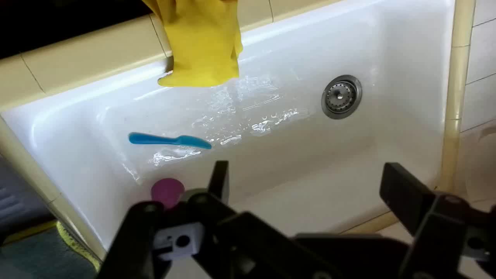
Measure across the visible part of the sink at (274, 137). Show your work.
Real size ~ 72.3 cm
Edges: (72, 203), (447, 82)
Apparent size = sqrt((447 - 72)**2 + (203 - 82)**2) = 394 px
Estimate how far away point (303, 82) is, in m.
0.647
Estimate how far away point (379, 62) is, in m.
0.666
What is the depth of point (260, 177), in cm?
72.4
